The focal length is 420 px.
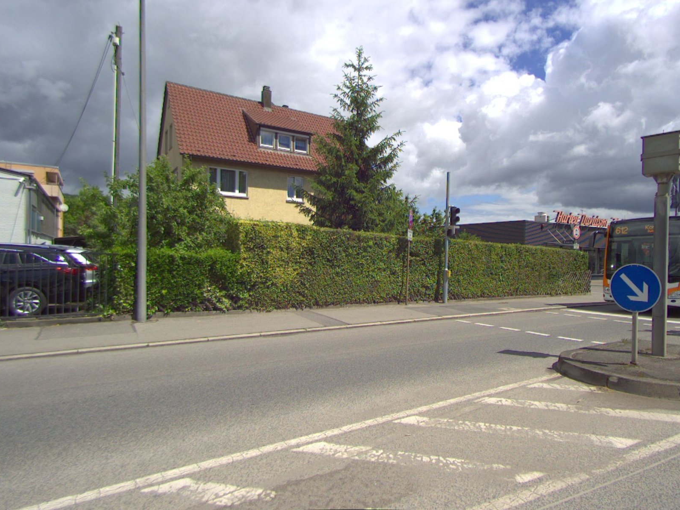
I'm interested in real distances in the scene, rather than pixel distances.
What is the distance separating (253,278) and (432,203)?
18.2 metres

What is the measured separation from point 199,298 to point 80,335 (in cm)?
289

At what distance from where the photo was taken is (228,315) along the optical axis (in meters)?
9.83

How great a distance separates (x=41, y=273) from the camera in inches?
358

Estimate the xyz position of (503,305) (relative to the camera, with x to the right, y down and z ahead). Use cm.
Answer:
(516, 152, 1294)

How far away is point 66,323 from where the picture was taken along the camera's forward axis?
27.3 feet

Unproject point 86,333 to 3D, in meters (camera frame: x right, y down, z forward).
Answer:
(-4.49, 1.35, 7.64)

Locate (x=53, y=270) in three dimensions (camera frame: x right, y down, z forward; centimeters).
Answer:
(-605, 32, 913)

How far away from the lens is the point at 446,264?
47.1ft

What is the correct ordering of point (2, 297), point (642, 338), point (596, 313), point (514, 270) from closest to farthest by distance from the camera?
point (642, 338), point (2, 297), point (596, 313), point (514, 270)

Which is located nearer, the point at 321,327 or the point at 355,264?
the point at 321,327

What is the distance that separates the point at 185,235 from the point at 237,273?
1482 millimetres

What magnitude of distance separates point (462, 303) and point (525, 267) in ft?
17.9

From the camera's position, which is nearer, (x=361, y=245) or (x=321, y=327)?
(x=321, y=327)

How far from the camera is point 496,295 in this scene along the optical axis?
1578cm

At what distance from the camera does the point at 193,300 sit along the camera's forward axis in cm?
991

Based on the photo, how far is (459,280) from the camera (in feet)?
48.0

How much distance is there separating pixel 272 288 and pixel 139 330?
11.6 ft

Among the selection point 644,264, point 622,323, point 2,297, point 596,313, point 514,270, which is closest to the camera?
point 644,264

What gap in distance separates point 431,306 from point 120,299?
792cm

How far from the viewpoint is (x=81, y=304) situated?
34.1ft

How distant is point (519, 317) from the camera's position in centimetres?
1075

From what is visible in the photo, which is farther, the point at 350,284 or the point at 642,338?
the point at 350,284
